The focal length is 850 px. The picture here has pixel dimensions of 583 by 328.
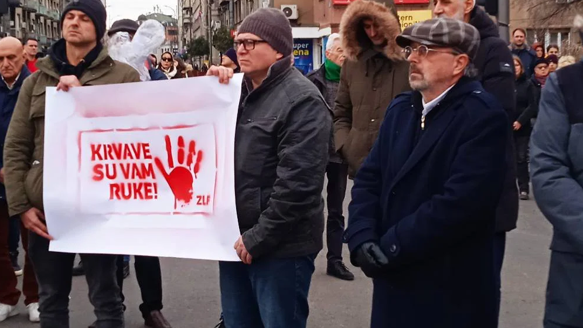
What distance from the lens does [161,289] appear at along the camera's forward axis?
246 inches

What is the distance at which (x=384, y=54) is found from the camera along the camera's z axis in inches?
207

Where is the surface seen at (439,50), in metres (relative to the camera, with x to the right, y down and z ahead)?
(0.56, -0.43, 3.22)

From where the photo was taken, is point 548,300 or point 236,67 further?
point 236,67

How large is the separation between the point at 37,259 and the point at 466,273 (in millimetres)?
2481

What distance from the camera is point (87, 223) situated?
14.8ft

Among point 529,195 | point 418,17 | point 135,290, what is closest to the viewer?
point 135,290

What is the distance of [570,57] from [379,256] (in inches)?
417

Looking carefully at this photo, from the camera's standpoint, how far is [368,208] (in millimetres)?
3315

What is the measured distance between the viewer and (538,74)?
1324 centimetres

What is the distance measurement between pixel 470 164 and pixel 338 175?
414cm

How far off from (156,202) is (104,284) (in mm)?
549

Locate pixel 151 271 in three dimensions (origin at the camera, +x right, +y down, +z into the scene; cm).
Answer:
(-100, 77, 608)

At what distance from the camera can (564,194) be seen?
296 centimetres

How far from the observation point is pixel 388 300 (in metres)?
3.19

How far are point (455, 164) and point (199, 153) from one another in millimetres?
1521

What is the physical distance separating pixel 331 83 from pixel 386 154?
393 centimetres

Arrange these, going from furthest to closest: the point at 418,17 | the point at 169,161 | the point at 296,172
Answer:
the point at 418,17 > the point at 169,161 > the point at 296,172

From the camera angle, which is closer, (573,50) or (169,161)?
(169,161)

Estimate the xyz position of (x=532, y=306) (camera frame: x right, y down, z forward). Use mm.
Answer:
(1870, 1102, 6622)

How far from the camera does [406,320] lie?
313 cm

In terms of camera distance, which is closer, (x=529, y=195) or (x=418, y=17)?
(x=529, y=195)

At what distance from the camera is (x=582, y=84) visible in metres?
3.02
